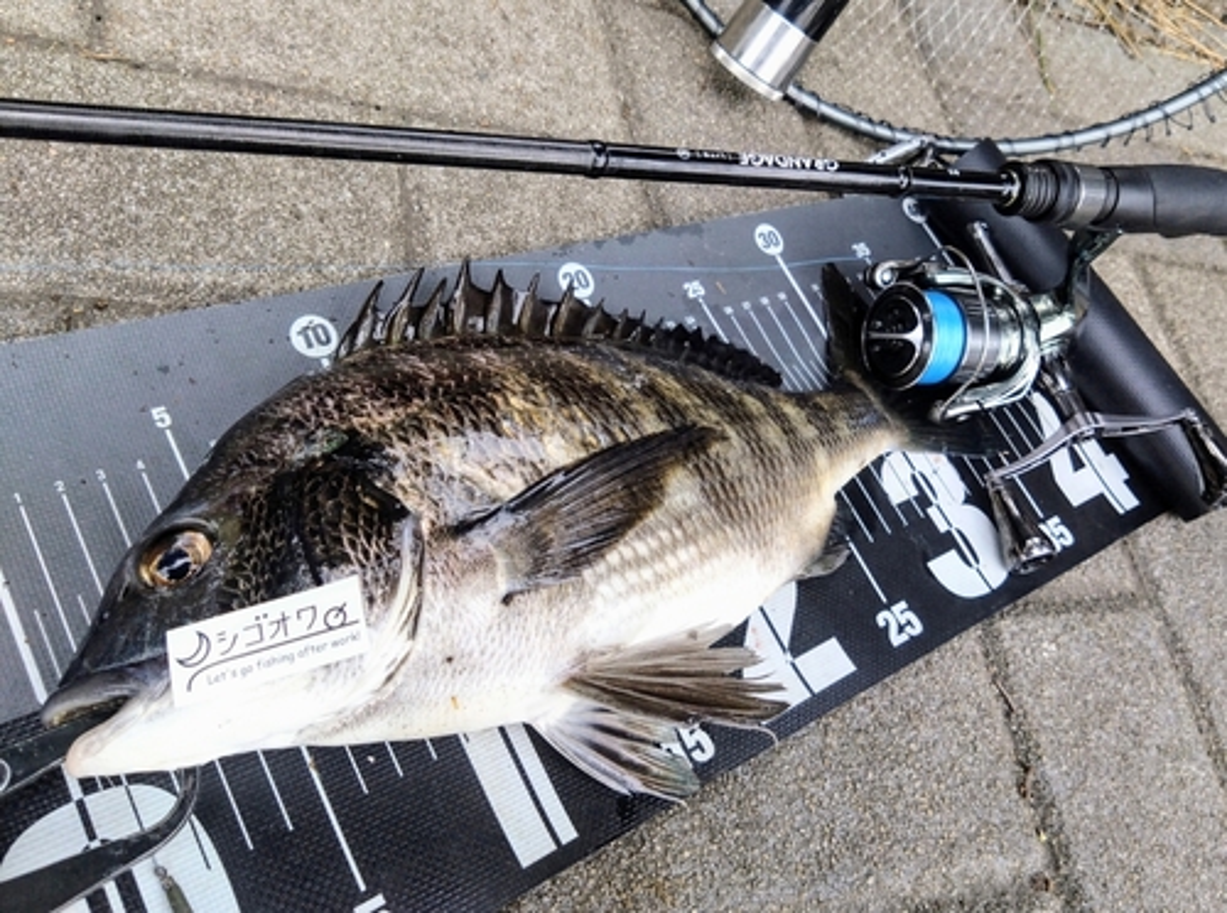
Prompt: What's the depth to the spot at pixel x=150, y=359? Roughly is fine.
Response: 43 cm or so.

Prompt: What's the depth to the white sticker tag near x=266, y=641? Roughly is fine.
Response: 32 cm or so.

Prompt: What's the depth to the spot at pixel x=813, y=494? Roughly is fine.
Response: 46 cm or so.

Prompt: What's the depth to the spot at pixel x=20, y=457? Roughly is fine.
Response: 40 cm or so.

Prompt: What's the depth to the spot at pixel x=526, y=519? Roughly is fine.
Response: 36 cm or so.

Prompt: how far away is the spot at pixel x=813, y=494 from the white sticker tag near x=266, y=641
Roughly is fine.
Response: That's roughly 21 cm.

